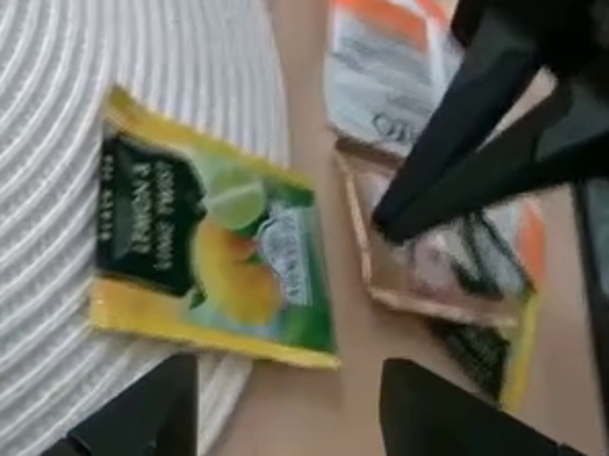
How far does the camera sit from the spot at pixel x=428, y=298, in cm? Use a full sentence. From the viewpoint of this photo, the spot at pixel x=428, y=298 is 23.5 centimetres away.
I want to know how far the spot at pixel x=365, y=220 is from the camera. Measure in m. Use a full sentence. The distance from the camera to the spot at pixel x=365, y=220 is 0.231 metres.
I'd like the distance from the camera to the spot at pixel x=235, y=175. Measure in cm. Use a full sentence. The spot at pixel x=235, y=175 lies at roughly 19.6 centimetres from the camera.
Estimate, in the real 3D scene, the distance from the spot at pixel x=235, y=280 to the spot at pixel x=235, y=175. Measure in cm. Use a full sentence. In the real scene, the spot at pixel x=235, y=280 and the spot at pixel x=235, y=175 are separated by 3.5 centimetres, point to point.
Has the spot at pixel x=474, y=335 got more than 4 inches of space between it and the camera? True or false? True
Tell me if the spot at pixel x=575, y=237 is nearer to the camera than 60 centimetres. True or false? True
